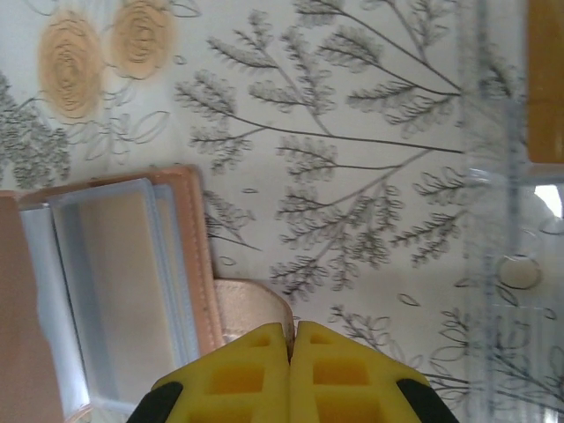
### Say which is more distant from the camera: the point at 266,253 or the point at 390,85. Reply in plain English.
The point at 266,253, by depth.

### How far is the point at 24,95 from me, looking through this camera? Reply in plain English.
Approximately 6 inches.

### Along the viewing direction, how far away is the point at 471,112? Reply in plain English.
About 3 inches.

